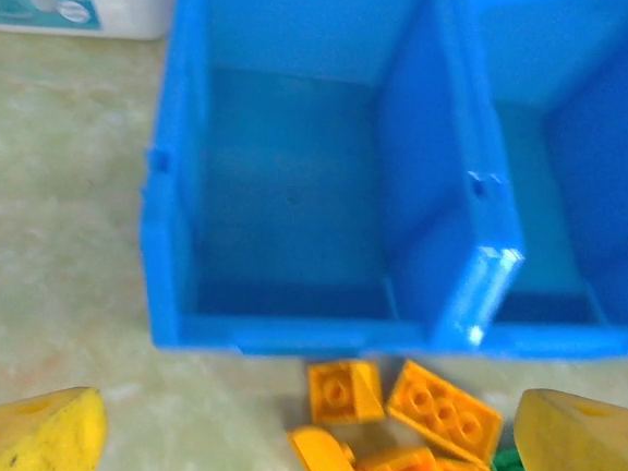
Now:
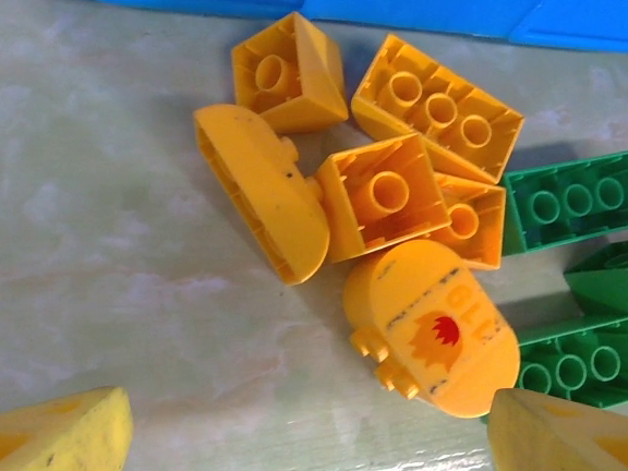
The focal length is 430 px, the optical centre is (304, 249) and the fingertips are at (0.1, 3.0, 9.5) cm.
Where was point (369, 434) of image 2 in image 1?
out of view
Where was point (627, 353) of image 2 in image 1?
out of view
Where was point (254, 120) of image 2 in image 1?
[328, 439]
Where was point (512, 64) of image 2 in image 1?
[493, 363]
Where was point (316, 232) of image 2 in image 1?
out of view
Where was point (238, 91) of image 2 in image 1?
[312, 397]
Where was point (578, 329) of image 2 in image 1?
out of view
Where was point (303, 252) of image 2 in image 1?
out of view
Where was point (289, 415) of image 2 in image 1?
out of view
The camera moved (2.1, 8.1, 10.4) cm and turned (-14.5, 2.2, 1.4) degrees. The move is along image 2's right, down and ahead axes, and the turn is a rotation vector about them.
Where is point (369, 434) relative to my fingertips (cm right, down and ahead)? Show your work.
Same point in image 1: out of view, so can't triangulate
Estimated depth ≈ 16.4 cm
Right of the camera = (x - centre x) × depth / focal length = (369 - 304) × 16.4 / 430 = 2.5 cm
Down from the camera = (y - centre y) × depth / focal length = (434 - 249) × 16.4 / 430 = 7.1 cm
Offset = (right, down, depth) - fingertips = (2.5, 7.1, 16.4) - (0.1, 3.0, 9.5) = (2.4, 4.1, 6.9) cm
Would closing now pinch that exact spot? no
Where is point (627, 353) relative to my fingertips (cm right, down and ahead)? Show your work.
Same point in image 1: out of view, so can't triangulate
Estimated depth ≈ 16.7 cm
Right of the camera ≈ 12.7 cm
Down from the camera ≈ 4.1 cm
Offset = (right, down, depth) - fingertips = (12.7, 4.1, 16.7) - (0.1, 3.0, 9.5) = (12.6, 1.1, 7.2) cm
Would closing now pinch that exact spot? no
